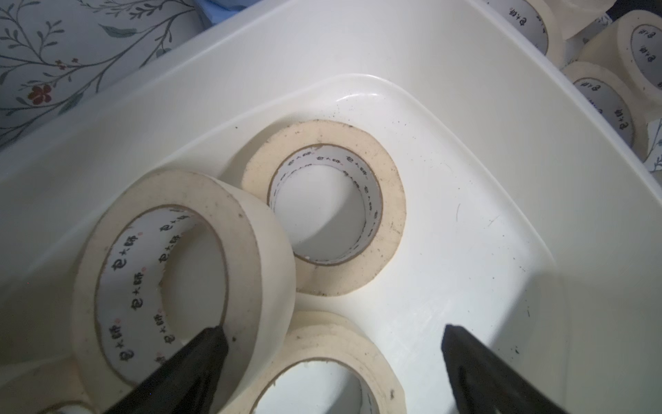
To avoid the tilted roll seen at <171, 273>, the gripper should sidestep right.
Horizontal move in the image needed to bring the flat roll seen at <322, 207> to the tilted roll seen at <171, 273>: left.
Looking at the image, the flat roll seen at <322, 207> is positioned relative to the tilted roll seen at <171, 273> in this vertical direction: up.
